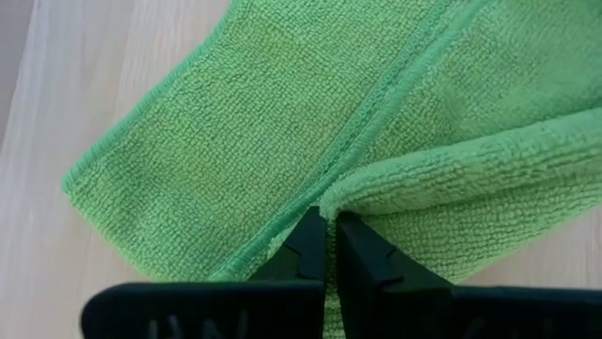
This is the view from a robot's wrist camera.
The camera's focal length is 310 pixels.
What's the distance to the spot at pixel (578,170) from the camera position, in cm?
Around 9.4 centimeters
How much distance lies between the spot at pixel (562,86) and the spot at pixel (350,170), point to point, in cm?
Around 8.0 centimeters
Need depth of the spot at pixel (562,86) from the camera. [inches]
Around 4.1 inches
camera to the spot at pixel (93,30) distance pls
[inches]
Around 4.4 inches
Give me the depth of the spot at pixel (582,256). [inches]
Around 3.9 inches
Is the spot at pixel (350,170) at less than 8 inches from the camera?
Yes
